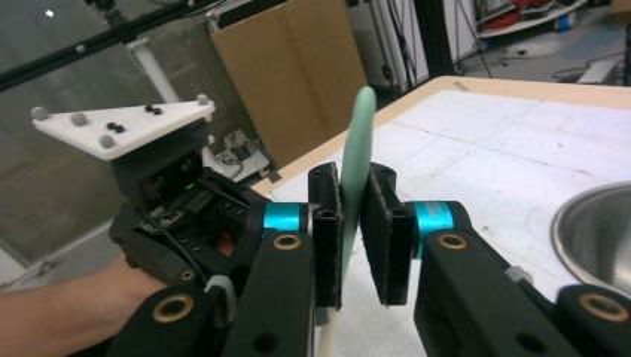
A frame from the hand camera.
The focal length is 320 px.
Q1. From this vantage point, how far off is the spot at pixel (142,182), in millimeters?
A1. 164 mm

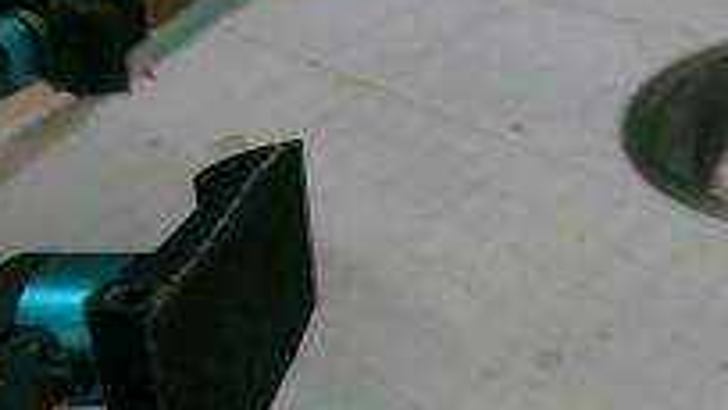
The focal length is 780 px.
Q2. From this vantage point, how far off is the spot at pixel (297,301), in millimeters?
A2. 97 mm

